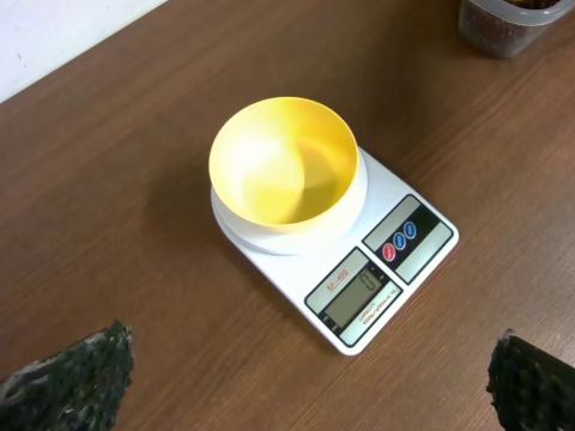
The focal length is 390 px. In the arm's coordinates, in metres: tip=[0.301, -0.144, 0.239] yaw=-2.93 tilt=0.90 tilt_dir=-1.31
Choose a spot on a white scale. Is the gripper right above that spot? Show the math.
White scale: at (349, 281)
Spot straight below the gripper: (332, 386)
Gap right in the image ≈ 0.014 m
Gap up in the image ≈ 0.082 m
Image right, in the arm's axes = (cos(yaw), sin(yaw)) = (cos(-2.93), sin(-2.93)) = (-0.978, -0.210)
Image up, in the arm's axes = (-sin(yaw), cos(yaw)) = (0.210, -0.978)
Move = gap right · image right + gap up · image up = 0.014 · (-0.978, -0.210) + 0.082 · (0.210, -0.978) = (0.004, -0.083) m
Goal = tip + move = (0.301, -0.144) + (0.004, -0.083) = (0.305, -0.227) m
Length of the move = √(0.004² + (-0.083)²) = 0.083 m
Lined up (within 0.02 m)? 0.083 ≥ 0.02, so no
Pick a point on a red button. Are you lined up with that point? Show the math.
Red button: at (389, 252)
Spot straight below the gripper: (332, 386)
Gap right in the image ≈ 0.052 m
Gap up in the image ≈ 0.109 m
Image right, in the arm's axes = (cos(yaw), sin(yaw)) = (cos(-2.93), sin(-2.93)) = (-0.978, -0.210)
Image up, in the arm's axes = (-sin(yaw), cos(yaw)) = (0.210, -0.978)
Move = gap right · image right + gap up · image up = 0.052 · (-0.978, -0.210) + 0.109 · (0.210, -0.978) = (-0.028, -0.118) m
Goal = tip + move = (0.301, -0.144) + (-0.028, -0.118) = (0.273, -0.262) m
Length of the move = √((-0.028)² + (-0.118)²) = 0.121 m
Lined up (within 0.02 m)? 0.121 ≥ 0.02, so no
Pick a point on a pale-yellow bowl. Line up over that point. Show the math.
Pale-yellow bowl: at (285, 149)
Spot straight below the gripper: (332, 386)
Gap right in the image ≈ -0.041 m
Gap up in the image ≈ 0.200 m
Image right, in the arm's axes = (cos(yaw), sin(yaw)) = (cos(-2.93), sin(-2.93)) = (-0.978, -0.210)
Image up, in the arm's axes = (-sin(yaw), cos(yaw)) = (0.210, -0.978)
Move = gap right · image right + gap up · image up = -0.041 · (-0.978, -0.210) + 0.200 · (0.210, -0.978) = (0.082, -0.187) m
Goal = tip + move = (0.301, -0.144) + (0.082, -0.187) = (0.383, -0.331) m
Length of the move = √(0.082² + (-0.187)²) = 0.204 m
Lined up to begin with (within 0.02 m)? 0.204 ≥ 0.02, so no
